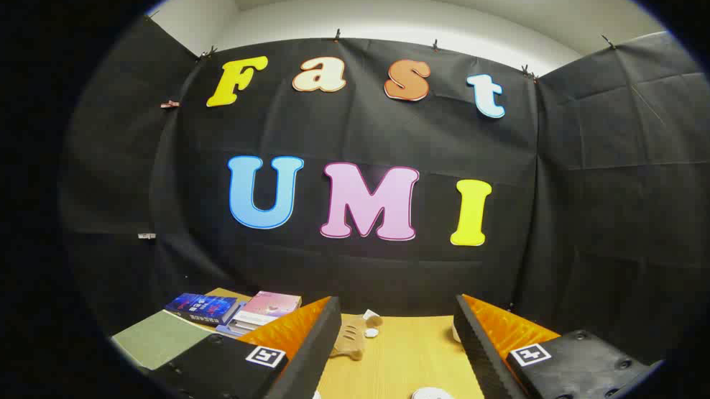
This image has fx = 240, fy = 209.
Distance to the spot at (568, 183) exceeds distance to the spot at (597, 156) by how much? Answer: 5.8 inches
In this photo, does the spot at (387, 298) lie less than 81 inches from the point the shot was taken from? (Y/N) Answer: Y
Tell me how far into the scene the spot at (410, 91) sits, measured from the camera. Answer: 34.8 inches
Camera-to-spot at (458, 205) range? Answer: 33.4 inches
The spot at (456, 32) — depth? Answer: 35.6 inches
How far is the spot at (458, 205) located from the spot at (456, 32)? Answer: 43.9 inches
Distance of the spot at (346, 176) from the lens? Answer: 34.7 inches
